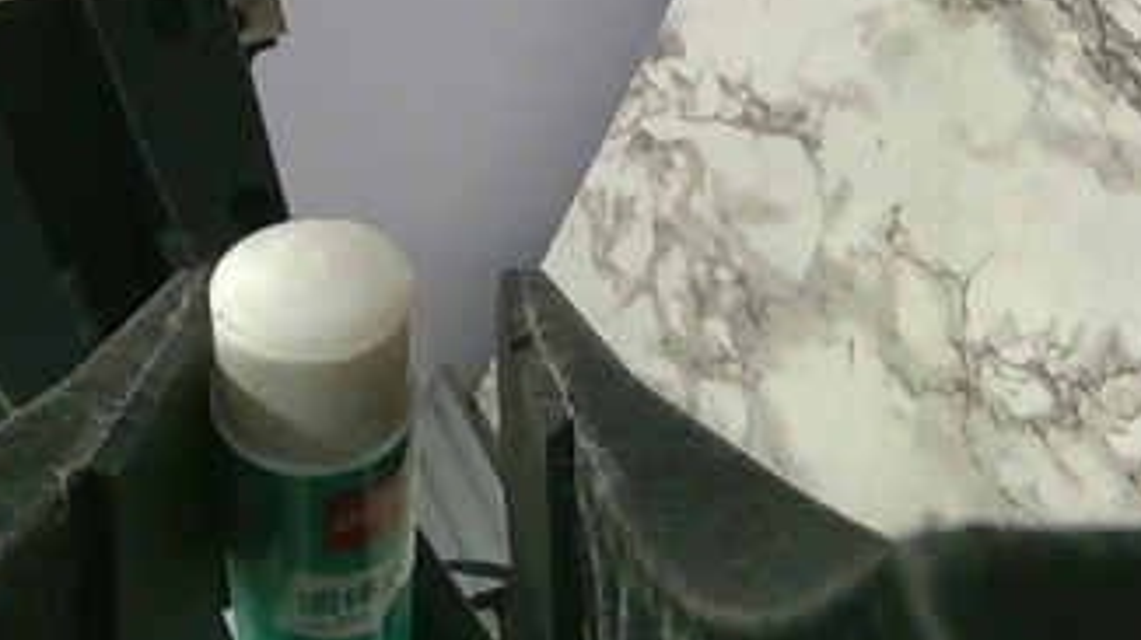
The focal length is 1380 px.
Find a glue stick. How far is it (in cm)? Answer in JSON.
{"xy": [316, 295], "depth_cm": 11.6}
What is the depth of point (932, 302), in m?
0.482
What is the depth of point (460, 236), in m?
0.809
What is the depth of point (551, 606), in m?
0.083
